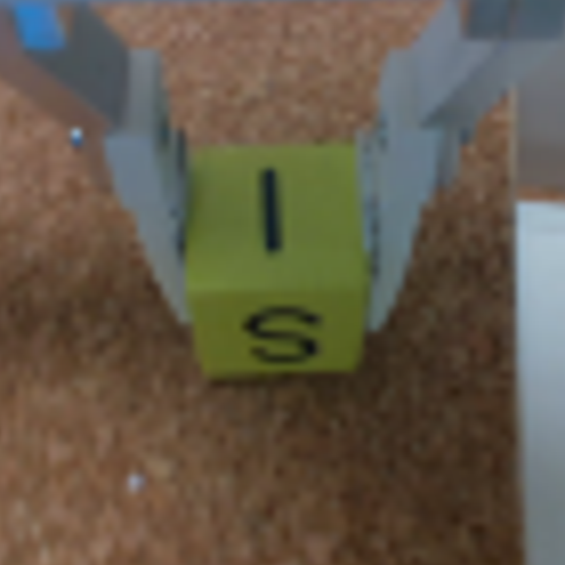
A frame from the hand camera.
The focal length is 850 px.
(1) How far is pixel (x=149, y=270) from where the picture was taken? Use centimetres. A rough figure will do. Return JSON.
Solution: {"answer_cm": 20}
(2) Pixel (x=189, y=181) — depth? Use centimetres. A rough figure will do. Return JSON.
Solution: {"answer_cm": 17}
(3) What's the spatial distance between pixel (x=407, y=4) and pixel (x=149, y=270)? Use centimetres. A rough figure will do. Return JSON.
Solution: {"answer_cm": 12}
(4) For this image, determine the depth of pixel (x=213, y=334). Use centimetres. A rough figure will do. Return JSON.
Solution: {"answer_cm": 18}
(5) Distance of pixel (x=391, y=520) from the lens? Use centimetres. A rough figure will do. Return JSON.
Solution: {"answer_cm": 17}
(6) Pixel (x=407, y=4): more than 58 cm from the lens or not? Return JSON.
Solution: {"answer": false}
